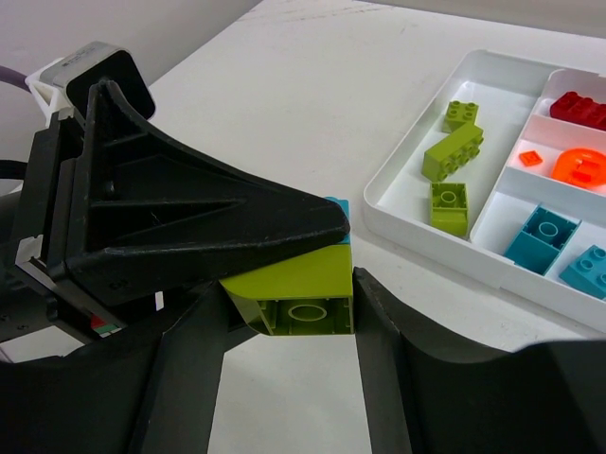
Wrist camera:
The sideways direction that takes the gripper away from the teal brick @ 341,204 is left.
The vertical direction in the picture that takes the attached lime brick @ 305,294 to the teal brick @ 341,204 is up.
